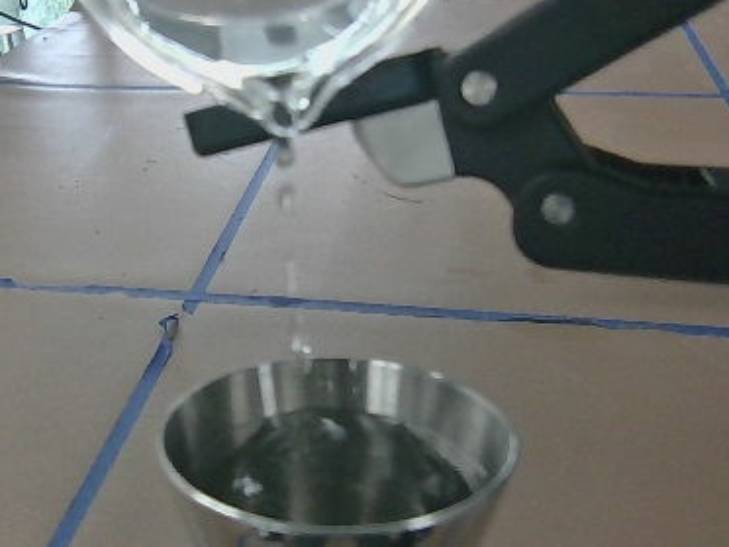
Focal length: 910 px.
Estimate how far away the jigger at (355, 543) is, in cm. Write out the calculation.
Physical size ≈ 5.3 cm
Endpoints: (194, 543), (477, 543)
Size in pixels = 477 − 194 = 283 px
Distance = focal length × physical size ÷ size in pixels = 910 × 5.3 ÷ 283 = 17.0 cm
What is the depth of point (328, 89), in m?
0.134
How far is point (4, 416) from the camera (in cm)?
50.1
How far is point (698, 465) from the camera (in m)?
0.432
